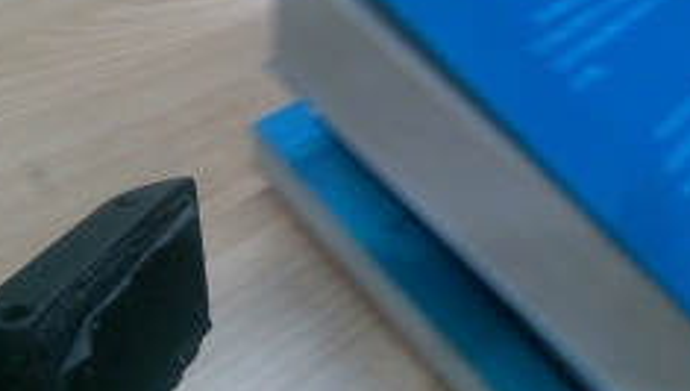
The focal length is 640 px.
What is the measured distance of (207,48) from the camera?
0.890 feet

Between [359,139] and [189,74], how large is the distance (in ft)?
0.356

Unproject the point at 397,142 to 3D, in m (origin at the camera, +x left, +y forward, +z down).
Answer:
(-0.014, 0.169, -0.014)

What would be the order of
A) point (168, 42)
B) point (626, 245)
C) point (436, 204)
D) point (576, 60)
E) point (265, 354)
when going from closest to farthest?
point (626, 245) → point (576, 60) → point (436, 204) → point (265, 354) → point (168, 42)

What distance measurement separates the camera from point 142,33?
273 mm

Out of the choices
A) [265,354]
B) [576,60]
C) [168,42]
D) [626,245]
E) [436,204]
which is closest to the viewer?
[626,245]

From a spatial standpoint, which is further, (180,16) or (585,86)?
(180,16)

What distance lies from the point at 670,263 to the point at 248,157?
0.165m

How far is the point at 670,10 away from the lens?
15.4 centimetres

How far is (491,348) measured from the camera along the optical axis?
0.581 feet

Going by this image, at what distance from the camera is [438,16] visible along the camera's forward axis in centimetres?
14.5

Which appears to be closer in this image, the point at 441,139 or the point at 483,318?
the point at 441,139

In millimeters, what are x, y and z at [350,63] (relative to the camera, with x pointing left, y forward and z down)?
(-2, 169, -35)

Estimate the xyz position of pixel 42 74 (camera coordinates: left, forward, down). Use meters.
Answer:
(0.117, 0.259, -0.047)

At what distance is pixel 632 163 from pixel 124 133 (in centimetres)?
18.7

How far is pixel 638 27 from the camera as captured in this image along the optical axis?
149 mm

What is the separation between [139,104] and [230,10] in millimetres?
62

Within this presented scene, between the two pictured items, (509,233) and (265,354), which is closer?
(509,233)

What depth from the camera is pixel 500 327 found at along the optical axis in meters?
0.180

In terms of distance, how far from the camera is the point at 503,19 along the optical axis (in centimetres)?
14.6

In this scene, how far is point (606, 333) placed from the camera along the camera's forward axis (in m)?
0.136

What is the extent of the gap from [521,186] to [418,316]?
6.3 centimetres

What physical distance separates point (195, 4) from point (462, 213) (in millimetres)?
180
